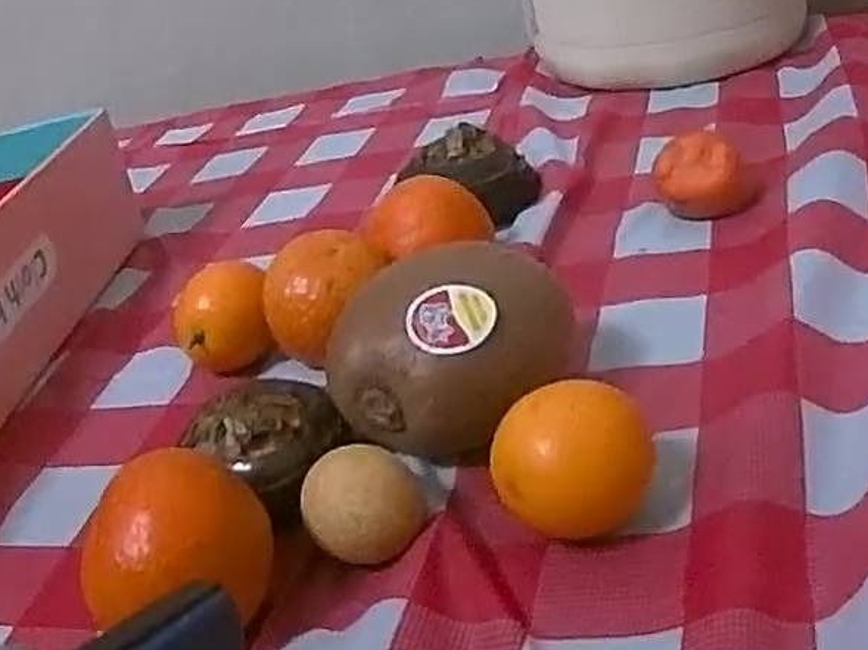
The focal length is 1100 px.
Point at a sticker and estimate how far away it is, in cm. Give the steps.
Pixel: (451, 322)
Opposite edges: (406, 319), (495, 319)
Span in the image = 495 - 406 = 89 px
Real span ~ 1.9 cm
Depth = focal length * real span / span in the image = 1100 * 1.9 / 89 = 23.5 cm
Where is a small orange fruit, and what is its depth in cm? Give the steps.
Pixel: (574, 448)
Opposite edges: (536, 530), (608, 386)
Span in the image = sqrt((608 - 536)**2 + (530 - 386)**2) = 161 px
Real span ~ 3.0 cm
Depth = focal length * real span / span in the image = 1100 * 3.0 / 161 = 20.5 cm
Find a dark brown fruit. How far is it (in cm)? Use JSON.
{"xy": [263, 428], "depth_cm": 23.2}
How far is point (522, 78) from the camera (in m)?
0.47
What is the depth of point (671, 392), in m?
0.26
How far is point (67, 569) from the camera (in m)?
0.23
